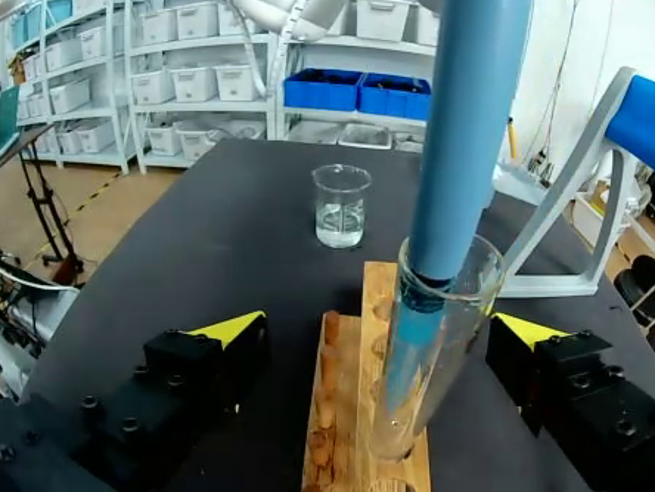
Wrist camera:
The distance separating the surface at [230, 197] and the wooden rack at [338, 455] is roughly 0.387 m.
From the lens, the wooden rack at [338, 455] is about 0.178 m away.
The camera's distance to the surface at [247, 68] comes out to 1.575 m.
